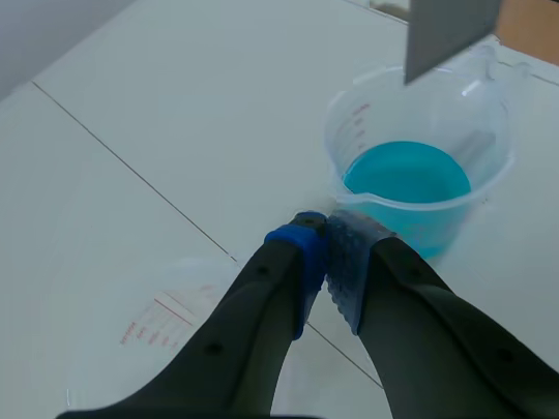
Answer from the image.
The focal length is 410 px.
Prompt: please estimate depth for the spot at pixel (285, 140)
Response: 12.5 inches.

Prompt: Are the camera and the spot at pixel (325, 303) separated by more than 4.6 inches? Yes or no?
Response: Yes.

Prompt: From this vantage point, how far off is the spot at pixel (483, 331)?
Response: 2.6 inches.

